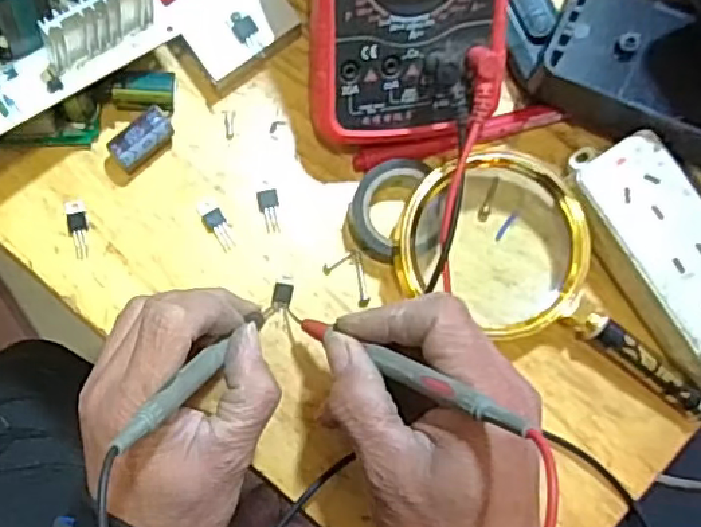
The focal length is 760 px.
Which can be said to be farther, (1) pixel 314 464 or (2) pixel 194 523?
(1) pixel 314 464

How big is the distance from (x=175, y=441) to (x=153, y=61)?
21.1cm

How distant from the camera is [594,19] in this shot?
424mm

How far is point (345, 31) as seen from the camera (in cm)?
36.4

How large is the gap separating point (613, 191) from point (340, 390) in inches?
6.46

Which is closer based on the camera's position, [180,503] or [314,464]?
[180,503]

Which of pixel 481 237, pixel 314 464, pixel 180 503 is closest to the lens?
pixel 180 503

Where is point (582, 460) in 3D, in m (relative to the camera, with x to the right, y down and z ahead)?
(0.111, 0.099, 0.394)

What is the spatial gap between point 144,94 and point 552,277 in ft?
0.735

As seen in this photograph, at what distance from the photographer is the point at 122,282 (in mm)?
381

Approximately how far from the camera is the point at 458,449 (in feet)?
1.009

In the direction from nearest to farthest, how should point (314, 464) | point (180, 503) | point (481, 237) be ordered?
point (180, 503)
point (314, 464)
point (481, 237)

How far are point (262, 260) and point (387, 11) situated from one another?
0.411 ft

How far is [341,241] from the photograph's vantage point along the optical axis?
401 mm

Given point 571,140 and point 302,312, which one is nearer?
point 302,312

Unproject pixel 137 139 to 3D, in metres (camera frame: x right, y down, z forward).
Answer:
(-0.108, -0.062, 0.381)

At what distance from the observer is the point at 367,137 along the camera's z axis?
387mm

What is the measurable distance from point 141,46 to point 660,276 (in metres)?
0.269

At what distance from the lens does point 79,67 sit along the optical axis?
1.201 feet

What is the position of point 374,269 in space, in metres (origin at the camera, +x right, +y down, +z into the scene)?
(0.010, 0.005, 0.400)

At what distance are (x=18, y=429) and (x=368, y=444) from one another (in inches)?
10.63

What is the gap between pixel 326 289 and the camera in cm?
39.4

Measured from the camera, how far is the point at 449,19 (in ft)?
1.221
